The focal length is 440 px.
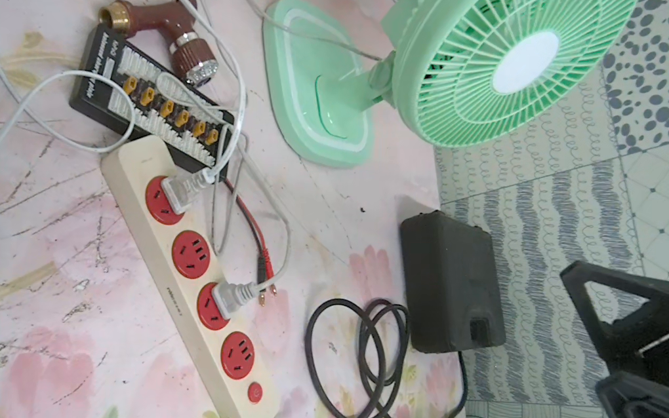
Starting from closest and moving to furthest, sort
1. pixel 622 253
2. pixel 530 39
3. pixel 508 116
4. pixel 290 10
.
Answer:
1. pixel 530 39
2. pixel 508 116
3. pixel 290 10
4. pixel 622 253

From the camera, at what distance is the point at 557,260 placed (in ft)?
2.63

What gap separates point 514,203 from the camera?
0.86 metres

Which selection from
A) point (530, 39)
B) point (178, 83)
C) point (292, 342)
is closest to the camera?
point (178, 83)

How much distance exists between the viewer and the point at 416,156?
81.4cm

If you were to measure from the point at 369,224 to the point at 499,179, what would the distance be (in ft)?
1.17

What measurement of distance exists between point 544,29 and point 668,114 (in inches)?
17.82

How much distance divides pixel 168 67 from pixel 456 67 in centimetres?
25.8

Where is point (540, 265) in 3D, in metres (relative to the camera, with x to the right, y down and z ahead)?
(0.342, 0.094, 0.815)

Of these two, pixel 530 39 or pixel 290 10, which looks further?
pixel 290 10

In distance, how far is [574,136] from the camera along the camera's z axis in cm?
82.4

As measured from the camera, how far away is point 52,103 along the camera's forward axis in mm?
304

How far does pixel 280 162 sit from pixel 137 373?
0.886ft

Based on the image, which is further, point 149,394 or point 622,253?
point 622,253

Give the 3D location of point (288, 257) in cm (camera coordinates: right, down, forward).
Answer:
(-5.4, 5.1, 48.3)

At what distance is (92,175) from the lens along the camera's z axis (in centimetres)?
31.7

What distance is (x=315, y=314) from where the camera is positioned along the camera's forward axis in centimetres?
47.7

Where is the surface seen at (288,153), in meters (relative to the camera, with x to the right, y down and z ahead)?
(-0.058, -0.060, 0.523)

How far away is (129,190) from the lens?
31.7 centimetres

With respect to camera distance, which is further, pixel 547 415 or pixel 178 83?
pixel 547 415

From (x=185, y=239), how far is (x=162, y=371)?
0.334 ft

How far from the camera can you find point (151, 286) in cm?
33.8

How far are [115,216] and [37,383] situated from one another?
12.6 centimetres
